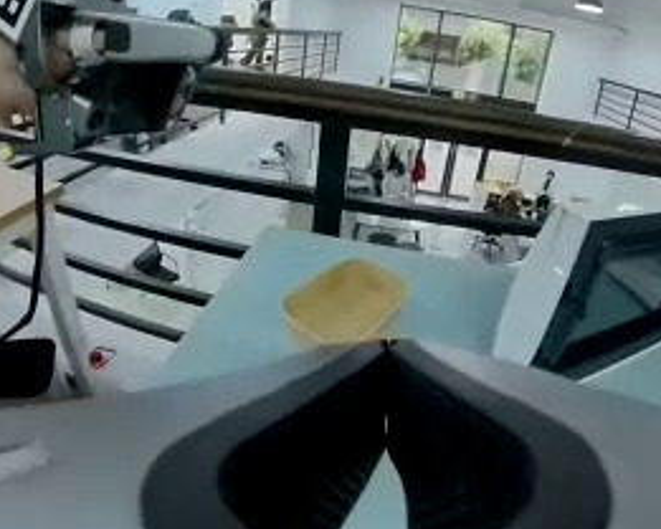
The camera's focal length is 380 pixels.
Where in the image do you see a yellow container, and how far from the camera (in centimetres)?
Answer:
(348, 304), 58 cm
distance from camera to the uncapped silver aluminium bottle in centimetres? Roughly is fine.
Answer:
I can't see the uncapped silver aluminium bottle here.
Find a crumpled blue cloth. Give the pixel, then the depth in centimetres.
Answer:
No crumpled blue cloth in view, so I can't say.
